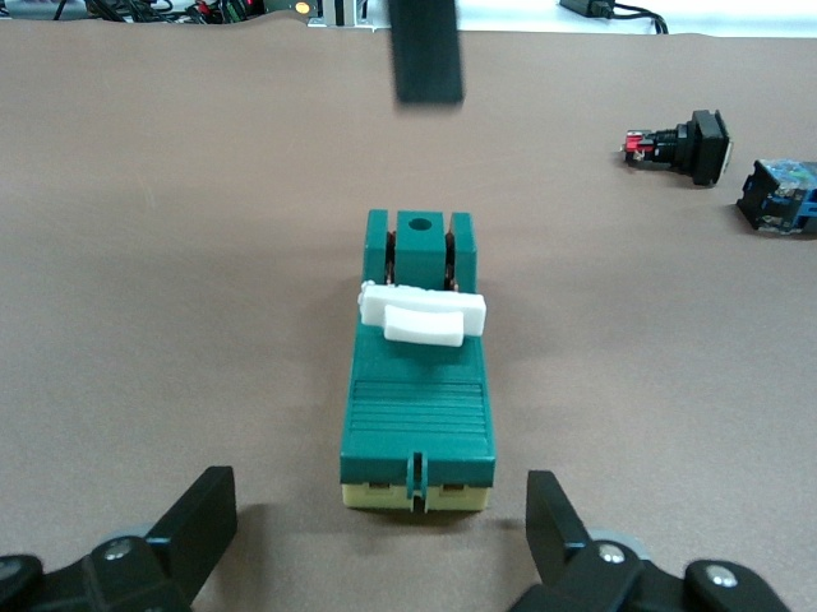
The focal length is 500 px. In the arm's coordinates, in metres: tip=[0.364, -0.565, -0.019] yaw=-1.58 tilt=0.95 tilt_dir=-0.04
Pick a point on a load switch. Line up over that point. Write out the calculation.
Load switch: pixel (419, 383)
Going straight down, the gripper lands at: (381, 498)
Gap right in the picture ~ 0.011 m
Gap up in the picture ~ 0.018 m
Picture right, in the arm's axes = (cos(yaw), sin(yaw)) = (cos(-1.58), sin(-1.58)) = (-0.009, -1.000)
Picture up, in the arm's axes = (-sin(yaw), cos(yaw)) = (1.000, -0.009)
Move = gap right * picture right + gap up * picture up = 0.011 * (-0.009, -1.000) + 0.018 * (1.000, -0.009) = (0.018, -0.011) m
Target = tip + move = (0.364, -0.565) + (0.018, -0.011) = (0.382, -0.576) m
Length of the move = sqrt(0.018**2 + (-0.011)**2) = 0.021 m
Lined up before the move (within 0.02 m)? 0.021 >= 0.02, so no
